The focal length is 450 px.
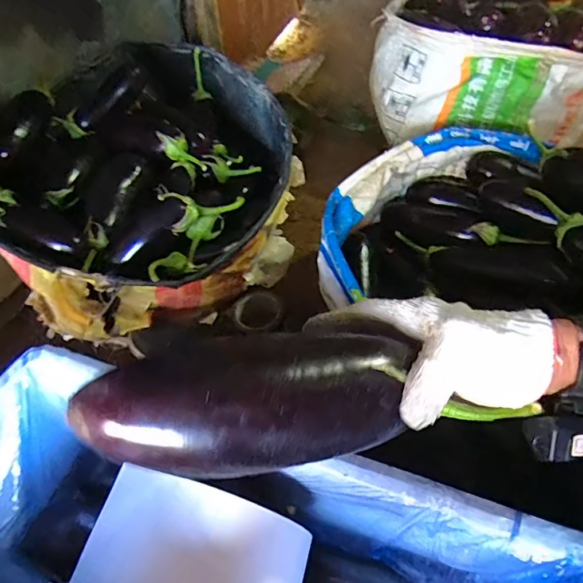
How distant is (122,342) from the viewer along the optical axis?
783 mm

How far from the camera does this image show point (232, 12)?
133.5 centimetres

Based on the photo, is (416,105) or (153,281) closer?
(153,281)

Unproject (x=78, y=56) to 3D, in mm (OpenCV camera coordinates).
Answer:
(-426, -468, 909)

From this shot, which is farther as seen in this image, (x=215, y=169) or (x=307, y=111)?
(x=307, y=111)

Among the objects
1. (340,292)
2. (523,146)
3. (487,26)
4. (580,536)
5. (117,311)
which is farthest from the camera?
(487,26)

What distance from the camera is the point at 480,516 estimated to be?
0.320m

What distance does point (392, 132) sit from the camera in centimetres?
107.2

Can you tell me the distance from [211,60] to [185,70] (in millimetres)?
63

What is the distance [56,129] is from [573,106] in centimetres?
105.5

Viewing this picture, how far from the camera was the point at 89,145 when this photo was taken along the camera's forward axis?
0.868 meters

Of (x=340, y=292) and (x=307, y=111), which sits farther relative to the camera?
(x=307, y=111)

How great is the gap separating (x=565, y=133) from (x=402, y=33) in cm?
42.7

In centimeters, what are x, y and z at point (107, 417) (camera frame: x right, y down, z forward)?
(-10.0, 6.9, 24.5)

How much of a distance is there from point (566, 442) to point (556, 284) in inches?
18.94

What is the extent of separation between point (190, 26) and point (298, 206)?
57.4cm

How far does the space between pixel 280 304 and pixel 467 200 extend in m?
0.398

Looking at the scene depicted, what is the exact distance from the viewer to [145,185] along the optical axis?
0.843 metres

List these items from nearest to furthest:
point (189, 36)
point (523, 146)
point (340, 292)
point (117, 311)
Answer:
point (340, 292) < point (117, 311) < point (523, 146) < point (189, 36)

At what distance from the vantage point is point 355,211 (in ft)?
2.475

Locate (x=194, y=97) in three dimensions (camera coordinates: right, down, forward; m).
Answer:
(-0.220, -0.439, 1.029)

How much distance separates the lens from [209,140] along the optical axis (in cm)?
89.6

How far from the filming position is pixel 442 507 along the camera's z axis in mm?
327
